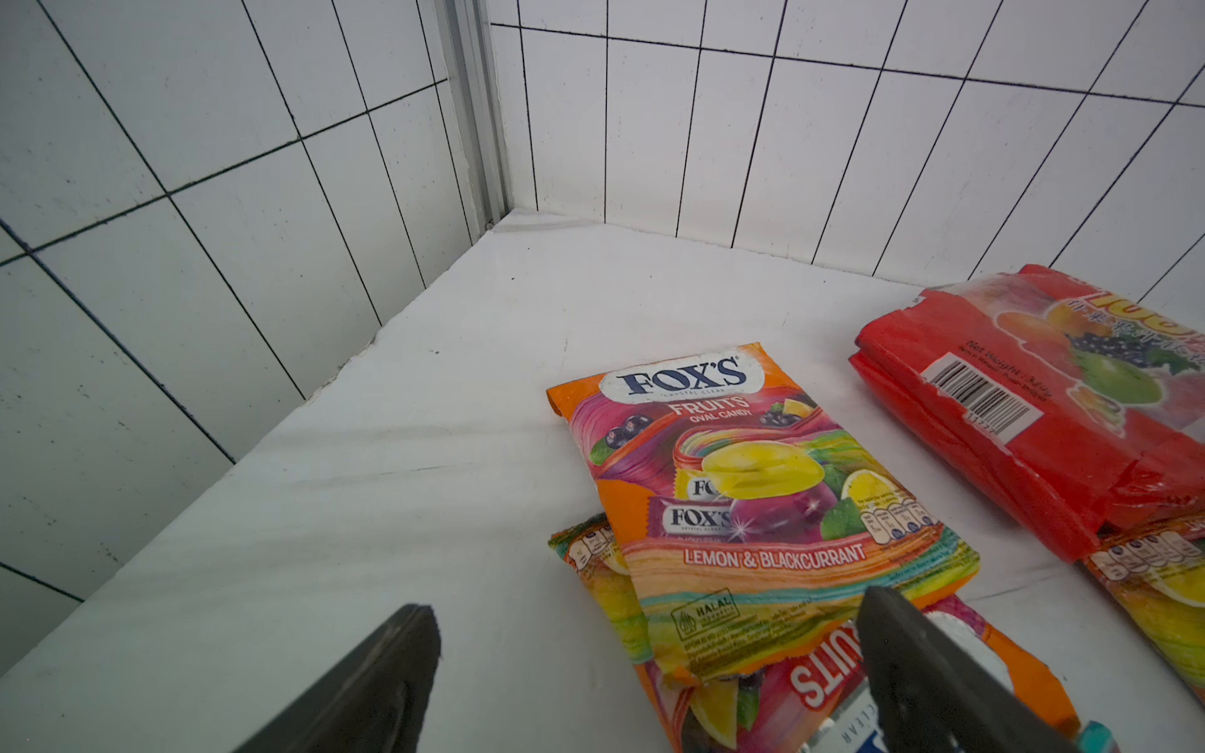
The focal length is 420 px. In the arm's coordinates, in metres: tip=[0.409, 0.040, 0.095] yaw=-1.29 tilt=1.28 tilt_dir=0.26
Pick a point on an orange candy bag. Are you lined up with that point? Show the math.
Orange candy bag: pixel (749, 508)
Spot straight below the gripper: (605, 703)
Error right in the picture ≈ 0.055 m
Error up in the picture ≈ 0.056 m
Picture right, in the arm's axes = (cos(yaw), sin(yaw)) = (cos(-1.29), sin(-1.29)) = (0.277, -0.961)
Picture up, in the arm's axes = (-sin(yaw), cos(yaw)) = (0.961, 0.277)
Move = error right × picture right + error up × picture up = 0.055 × (0.277, -0.961) + 0.056 × (0.961, 0.277) = (0.069, -0.037) m
Target = tip + move = (0.409, 0.040) + (0.069, -0.037) = (0.478, 0.003) m
Distance to move = √(0.069² + (-0.037)²) = 0.078 m
Lined up (within 0.02 m)? 0.078 ≥ 0.02, so no
